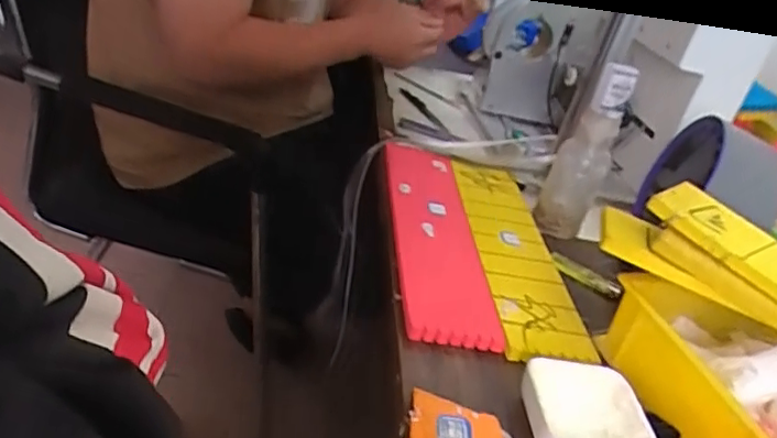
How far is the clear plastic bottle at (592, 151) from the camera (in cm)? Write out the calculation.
Edges: (628, 64), (548, 235)
True span ≈ 20.8 cm
Span in the image = √((628 − 548)² + (235 − 64)²) = 189 px
Focal length ≈ 640 px
Distance from the camera = focal length × true span ÷ span in the image = 640 × 20.8 ÷ 189 = 70.4 cm
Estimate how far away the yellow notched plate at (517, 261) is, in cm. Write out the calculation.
Edges: (459, 161), (552, 357)
True span ≈ 22.4 cm
Span in the image = √((552 − 459)² + (357 − 161)²) = 217 px
Distance from the camera = focal length × true span ÷ span in the image = 640 × 22.4 ÷ 217 = 66.1 cm
